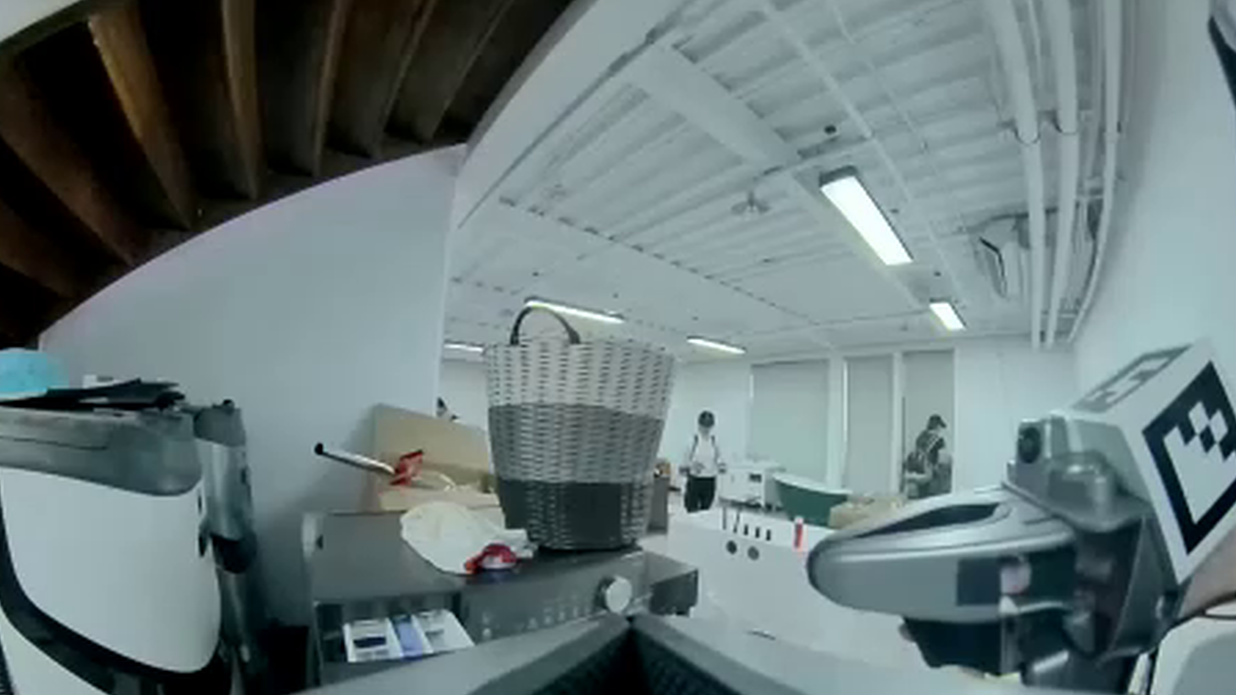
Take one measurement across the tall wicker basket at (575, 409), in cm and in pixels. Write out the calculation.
True span ≈ 35.4 cm
Edge pixels: (489, 417), (657, 447)
Span in the image = √((657 − 489)² + (447 − 417)²) = 171 px
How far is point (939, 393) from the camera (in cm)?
452.2
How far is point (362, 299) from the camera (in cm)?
171.1
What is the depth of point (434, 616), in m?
0.551
